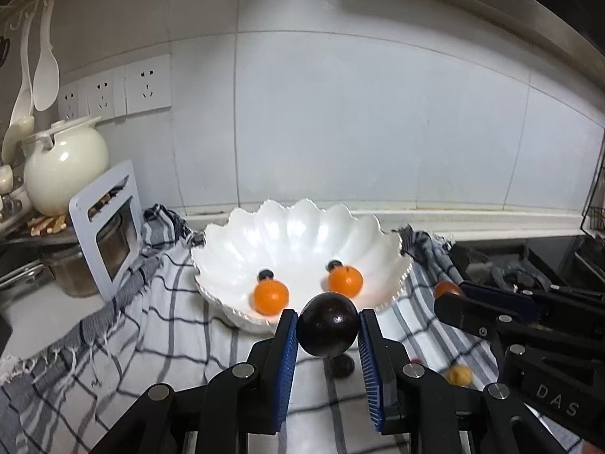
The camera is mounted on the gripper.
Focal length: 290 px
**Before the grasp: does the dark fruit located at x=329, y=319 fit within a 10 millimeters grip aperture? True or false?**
false

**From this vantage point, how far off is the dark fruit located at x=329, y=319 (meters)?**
0.107

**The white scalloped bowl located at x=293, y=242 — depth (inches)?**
18.4

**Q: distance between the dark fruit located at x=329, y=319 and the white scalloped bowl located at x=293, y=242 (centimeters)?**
36.7

